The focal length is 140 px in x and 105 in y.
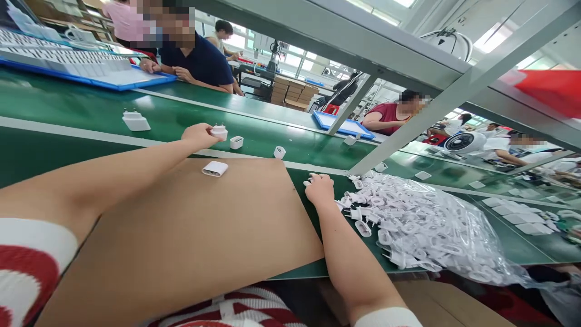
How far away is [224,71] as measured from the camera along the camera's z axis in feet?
3.32

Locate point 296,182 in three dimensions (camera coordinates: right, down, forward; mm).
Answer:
(12, 76, 456)

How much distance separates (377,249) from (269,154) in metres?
0.49

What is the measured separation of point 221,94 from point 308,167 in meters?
1.00

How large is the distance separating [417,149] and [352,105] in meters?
1.15

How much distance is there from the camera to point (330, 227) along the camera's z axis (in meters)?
0.30

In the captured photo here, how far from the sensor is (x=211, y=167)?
37.3 centimetres

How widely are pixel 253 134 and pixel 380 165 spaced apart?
2.084 feet

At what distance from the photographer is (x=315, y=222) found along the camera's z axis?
0.35 meters

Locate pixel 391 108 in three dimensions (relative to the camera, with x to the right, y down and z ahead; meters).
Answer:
(0.837, -0.625, 1.202)

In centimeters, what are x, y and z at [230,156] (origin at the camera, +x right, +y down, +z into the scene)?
(-19.9, -3.6, 45.0)

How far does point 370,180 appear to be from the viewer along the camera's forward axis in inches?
21.63

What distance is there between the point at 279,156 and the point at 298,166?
0.286 ft

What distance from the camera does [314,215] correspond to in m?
0.37

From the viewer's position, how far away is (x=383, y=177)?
1.853ft

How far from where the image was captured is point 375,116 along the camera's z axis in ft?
4.24

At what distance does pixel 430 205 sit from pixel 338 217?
1.200 feet

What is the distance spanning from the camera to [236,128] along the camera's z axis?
68.3 centimetres
